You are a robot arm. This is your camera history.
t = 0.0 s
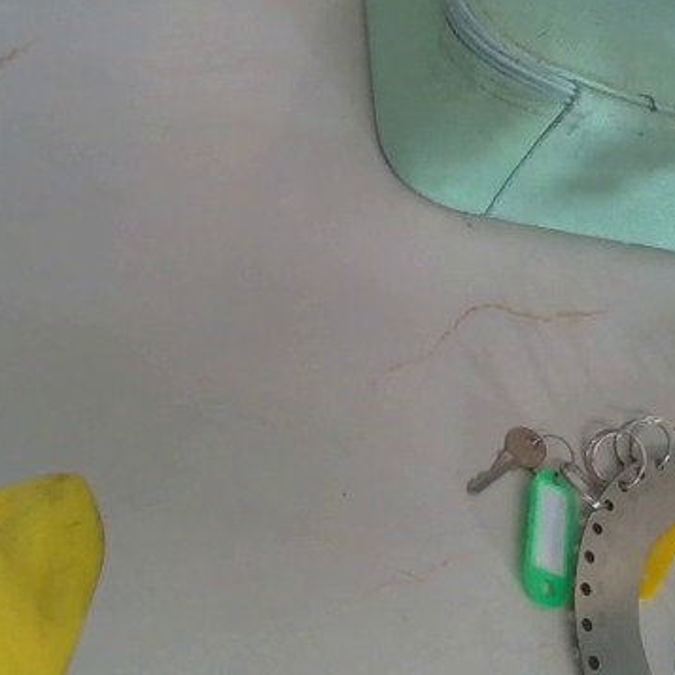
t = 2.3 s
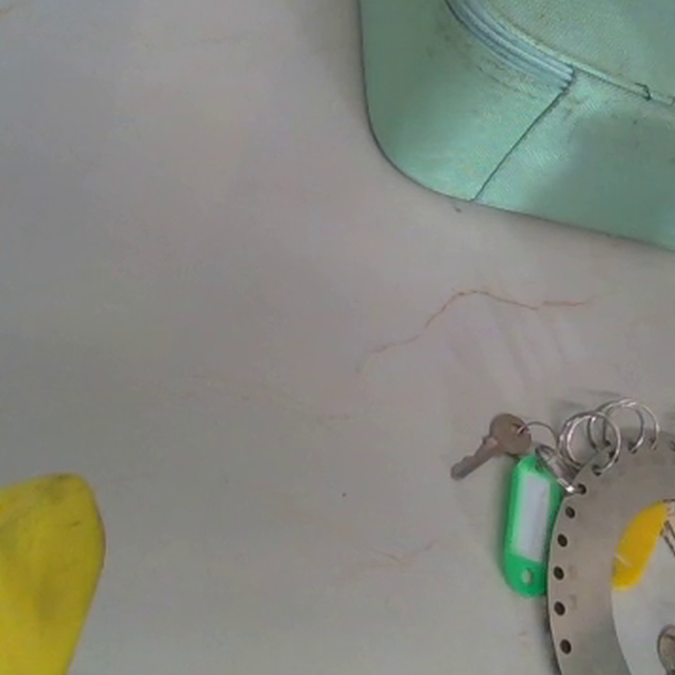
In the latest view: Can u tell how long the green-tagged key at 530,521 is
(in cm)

4.6

